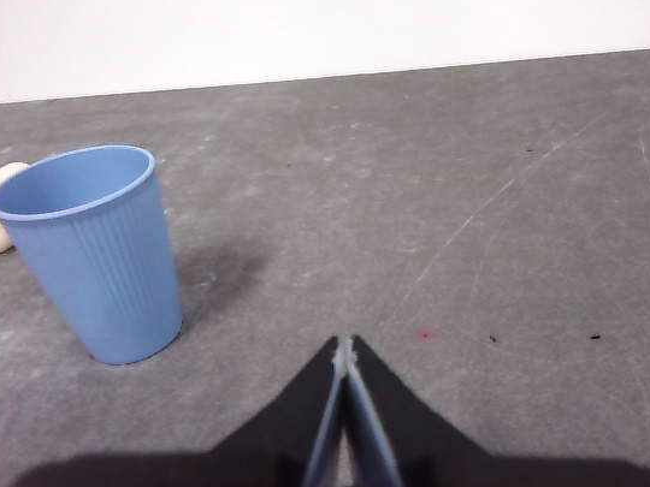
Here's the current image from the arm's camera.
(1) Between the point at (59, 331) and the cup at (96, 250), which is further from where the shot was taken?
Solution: the point at (59, 331)
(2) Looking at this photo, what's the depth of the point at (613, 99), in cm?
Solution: about 53.9cm
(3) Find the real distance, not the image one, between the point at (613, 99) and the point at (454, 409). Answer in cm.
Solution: about 42.7cm
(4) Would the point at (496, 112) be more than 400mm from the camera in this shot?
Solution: yes
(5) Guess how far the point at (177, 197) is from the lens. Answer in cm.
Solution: about 49.3cm
